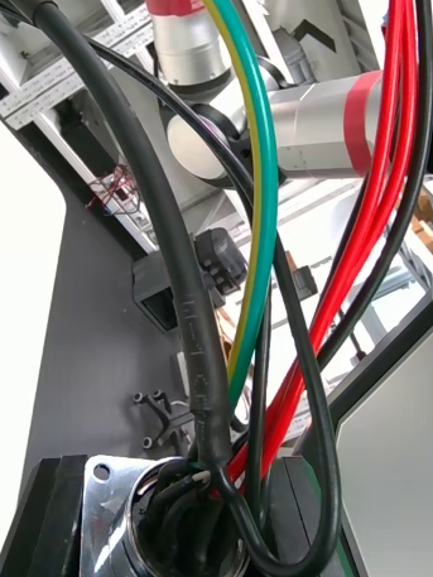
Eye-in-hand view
Operator: What is the distance between the camera and the spot at (41, 499)?
Robot: Its depth is about 0.09 metres.
Operator: The spot at (336, 44) or the spot at (85, 332): which one is farther away from the camera?
Robot: That would be the spot at (336, 44).
Operator: The spot at (120, 308) from the spot at (85, 332), distance?
Robot: They're about 0.42 metres apart.
Operator: Measure how far the spot at (336, 44) and the spot at (63, 81) are from each other.
Robot: Straight line: 1.57 metres.
Operator: For this image, determine the depth of the spot at (87, 563).
Robot: Approximately 0.08 metres.
Operator: How far back from the lens is the spot at (120, 308)?
Robot: Close to 2.47 metres.
Operator: Which is at less depth: the spot at (63, 81) or the spot at (54, 514)?
Robot: The spot at (54, 514) is nearer the lens.
